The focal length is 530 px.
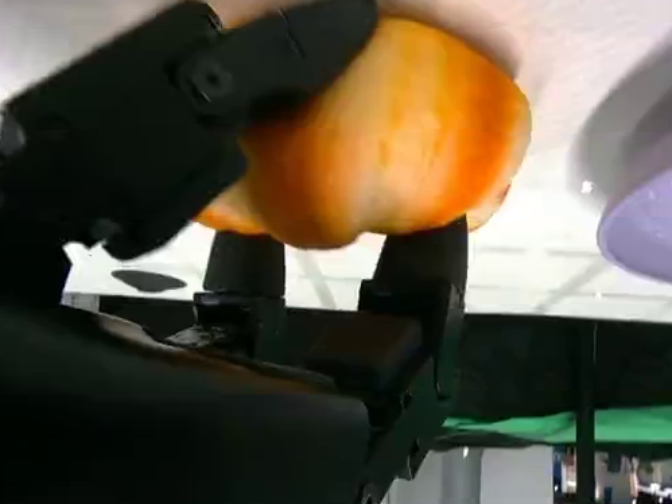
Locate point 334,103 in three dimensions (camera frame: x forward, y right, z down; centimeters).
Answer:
(10.5, 0.0, -2.9)

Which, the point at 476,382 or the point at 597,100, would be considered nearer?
the point at 597,100

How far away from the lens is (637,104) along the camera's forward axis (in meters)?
0.15

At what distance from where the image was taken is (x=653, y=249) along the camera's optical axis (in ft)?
0.70

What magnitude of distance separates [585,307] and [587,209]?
0.21 metres

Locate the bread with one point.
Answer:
(387,146)

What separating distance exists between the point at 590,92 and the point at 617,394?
69.8cm

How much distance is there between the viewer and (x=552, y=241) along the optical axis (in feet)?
0.90

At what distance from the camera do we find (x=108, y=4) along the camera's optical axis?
5.50 inches

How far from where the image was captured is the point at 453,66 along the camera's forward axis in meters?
0.12

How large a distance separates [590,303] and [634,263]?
8.02 inches

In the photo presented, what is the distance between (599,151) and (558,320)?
2.087 ft

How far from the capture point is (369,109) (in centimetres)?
10.8

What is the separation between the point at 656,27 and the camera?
0.408 feet

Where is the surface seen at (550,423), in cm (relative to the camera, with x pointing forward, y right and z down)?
(71.7, 30.2, 24.3)

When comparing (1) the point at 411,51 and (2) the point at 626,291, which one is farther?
(2) the point at 626,291

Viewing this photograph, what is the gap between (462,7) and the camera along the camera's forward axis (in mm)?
127

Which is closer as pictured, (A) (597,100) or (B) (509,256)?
(A) (597,100)
